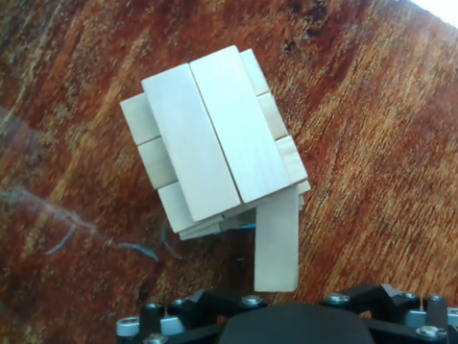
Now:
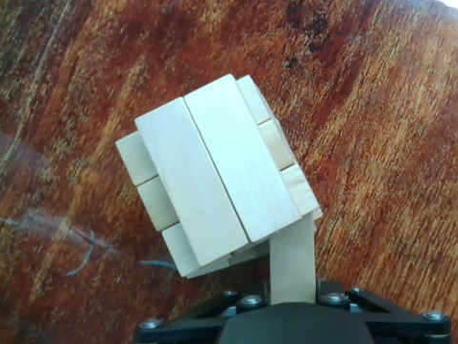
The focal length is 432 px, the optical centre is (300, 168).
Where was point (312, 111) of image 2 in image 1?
[307, 94]
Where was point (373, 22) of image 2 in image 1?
[370, 13]
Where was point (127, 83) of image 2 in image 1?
[130, 54]
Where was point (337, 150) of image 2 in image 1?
[328, 131]
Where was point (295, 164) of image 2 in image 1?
[288, 136]
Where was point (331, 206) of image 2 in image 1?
[319, 184]
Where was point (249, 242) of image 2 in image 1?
[241, 203]
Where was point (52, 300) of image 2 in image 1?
[43, 259]
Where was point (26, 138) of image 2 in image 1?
[27, 101]
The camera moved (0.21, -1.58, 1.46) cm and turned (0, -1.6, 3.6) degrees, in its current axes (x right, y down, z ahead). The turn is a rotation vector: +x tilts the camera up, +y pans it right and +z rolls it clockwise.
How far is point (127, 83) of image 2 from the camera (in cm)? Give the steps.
Same point in image 1: (130, 54)
Lens distortion: small
Without the rotation = (130, 54) rotated by (0, 1.6, -3.6) degrees = (137, 66)
Parallax in y = 66 - 83 = -17 px
Pixels from centre = 66 - 168 = -102 px
Depth = (focal length × move down - pixels from centre × move ahead) / parallax = (432 × (-1.58) - (-102) × 1.46) / (-17) = (-682.56 - (-148.92)) / (-17) = -533.64 / (-17) = 31.4 cm
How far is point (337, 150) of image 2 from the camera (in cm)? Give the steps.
Same point in image 1: (328, 131)
Lens distortion: small
Without the rotation = (328, 131) rotated by (0, 1.6, -3.6) degrees = (338, 129)
Parallax in y = 129 - 150 = -21 px
Pixels from centre = 129 - 168 = -39 px
Depth = (focal length × move down - pixels from centre × move ahead) / parallax = (432 × (-1.58) - (-39) × 1.46) / (-21) = (-682.56 - (-56.94)) / (-21) = -625.62 / (-21) = 29.8 cm
